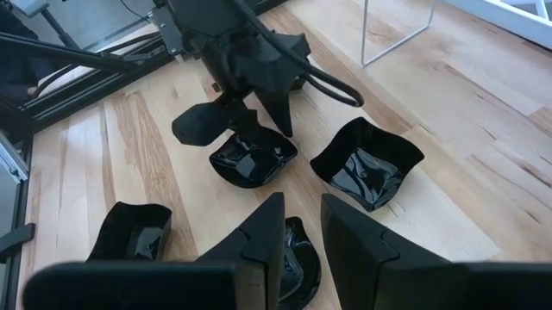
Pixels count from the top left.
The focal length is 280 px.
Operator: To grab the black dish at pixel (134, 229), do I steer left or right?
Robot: left
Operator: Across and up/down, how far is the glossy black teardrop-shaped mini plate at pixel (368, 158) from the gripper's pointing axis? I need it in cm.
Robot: right 9.4 centimeters, down 5.7 centimeters
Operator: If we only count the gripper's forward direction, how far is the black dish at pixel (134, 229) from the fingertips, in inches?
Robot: approx. 7.1 inches
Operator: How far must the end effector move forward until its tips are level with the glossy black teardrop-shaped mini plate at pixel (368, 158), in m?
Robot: approx. 0.197 meters
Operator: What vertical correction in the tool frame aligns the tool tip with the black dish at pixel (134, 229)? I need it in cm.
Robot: down 14.0 centimeters
